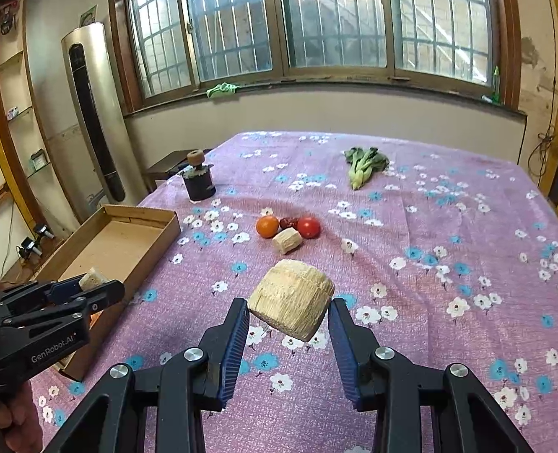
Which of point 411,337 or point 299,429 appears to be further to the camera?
point 411,337

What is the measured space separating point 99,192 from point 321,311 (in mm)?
2438

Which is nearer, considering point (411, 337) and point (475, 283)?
point (411, 337)

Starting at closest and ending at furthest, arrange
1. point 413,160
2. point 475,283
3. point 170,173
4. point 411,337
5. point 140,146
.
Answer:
point 411,337, point 475,283, point 413,160, point 170,173, point 140,146

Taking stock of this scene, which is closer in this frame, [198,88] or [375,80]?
[375,80]

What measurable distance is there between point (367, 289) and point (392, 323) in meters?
0.05

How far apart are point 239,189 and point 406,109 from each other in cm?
105.6

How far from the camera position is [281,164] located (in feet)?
1.91

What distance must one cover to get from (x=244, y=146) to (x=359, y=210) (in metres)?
0.44

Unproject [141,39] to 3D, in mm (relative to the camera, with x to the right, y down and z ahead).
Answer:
(-1166, -1597, 1518)

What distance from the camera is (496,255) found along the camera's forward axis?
0.27 metres

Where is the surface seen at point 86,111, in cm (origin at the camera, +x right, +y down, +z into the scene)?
(-139.3, -85.3, 134.6)

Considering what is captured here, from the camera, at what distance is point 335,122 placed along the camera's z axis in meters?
1.28

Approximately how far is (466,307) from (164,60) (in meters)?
2.33

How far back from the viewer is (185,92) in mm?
1597

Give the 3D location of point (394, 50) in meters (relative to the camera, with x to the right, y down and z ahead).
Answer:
(0.585, -0.926, 1.013)

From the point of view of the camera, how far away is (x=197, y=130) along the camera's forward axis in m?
1.63

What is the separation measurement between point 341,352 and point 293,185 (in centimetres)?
41.9

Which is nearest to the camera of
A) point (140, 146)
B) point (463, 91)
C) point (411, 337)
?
point (411, 337)

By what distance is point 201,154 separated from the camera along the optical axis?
470 mm

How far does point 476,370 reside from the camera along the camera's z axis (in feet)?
0.54

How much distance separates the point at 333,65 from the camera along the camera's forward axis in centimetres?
126.3

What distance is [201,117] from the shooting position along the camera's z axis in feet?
5.13
